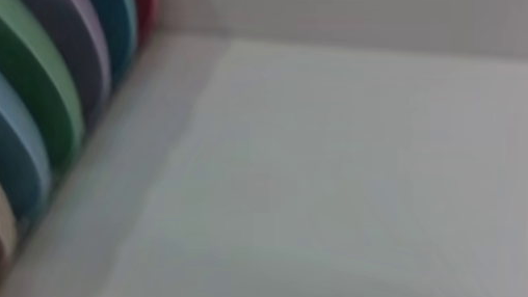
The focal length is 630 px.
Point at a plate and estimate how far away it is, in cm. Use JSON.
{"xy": [0, 26], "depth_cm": 25.9}
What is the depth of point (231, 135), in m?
0.398
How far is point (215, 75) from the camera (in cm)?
42.7
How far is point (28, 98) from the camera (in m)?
0.283
